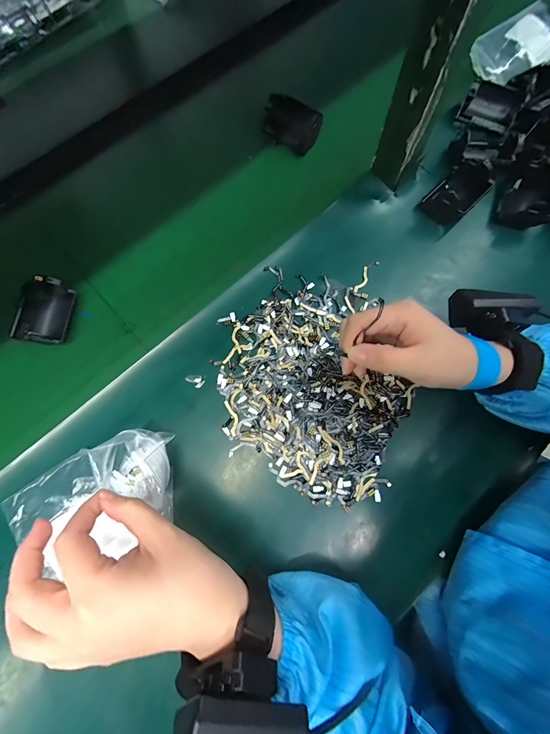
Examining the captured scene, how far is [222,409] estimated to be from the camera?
0.313 m

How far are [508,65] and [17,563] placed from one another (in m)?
0.777

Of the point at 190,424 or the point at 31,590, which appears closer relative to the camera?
the point at 31,590

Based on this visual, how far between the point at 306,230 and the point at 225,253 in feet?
0.369

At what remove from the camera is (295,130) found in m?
0.405

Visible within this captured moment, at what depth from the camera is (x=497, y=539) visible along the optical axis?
234mm

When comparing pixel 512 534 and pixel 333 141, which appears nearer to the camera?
pixel 512 534

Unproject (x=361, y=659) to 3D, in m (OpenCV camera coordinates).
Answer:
(0.061, 0.206, 0.207)

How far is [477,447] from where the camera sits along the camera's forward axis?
311 mm

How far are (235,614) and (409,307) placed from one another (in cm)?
24.6

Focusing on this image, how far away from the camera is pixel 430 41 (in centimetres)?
25.4

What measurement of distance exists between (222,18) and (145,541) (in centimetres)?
131.7

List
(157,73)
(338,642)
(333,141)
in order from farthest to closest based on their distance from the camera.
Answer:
(157,73) → (333,141) → (338,642)

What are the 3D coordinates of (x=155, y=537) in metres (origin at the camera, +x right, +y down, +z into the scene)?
(-0.081, 0.115, 0.198)

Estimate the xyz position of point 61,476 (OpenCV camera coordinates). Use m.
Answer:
(-0.215, 0.110, 0.297)

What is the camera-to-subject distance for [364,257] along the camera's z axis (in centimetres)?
35.8

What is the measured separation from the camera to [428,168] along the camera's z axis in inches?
15.32

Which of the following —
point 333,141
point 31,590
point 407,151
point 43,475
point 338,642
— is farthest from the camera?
point 333,141

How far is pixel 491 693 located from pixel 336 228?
41.7 cm

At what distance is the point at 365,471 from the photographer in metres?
0.297

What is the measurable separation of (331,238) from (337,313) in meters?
0.100

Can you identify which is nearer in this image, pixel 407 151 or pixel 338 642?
pixel 338 642

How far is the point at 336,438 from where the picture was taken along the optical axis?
299 millimetres
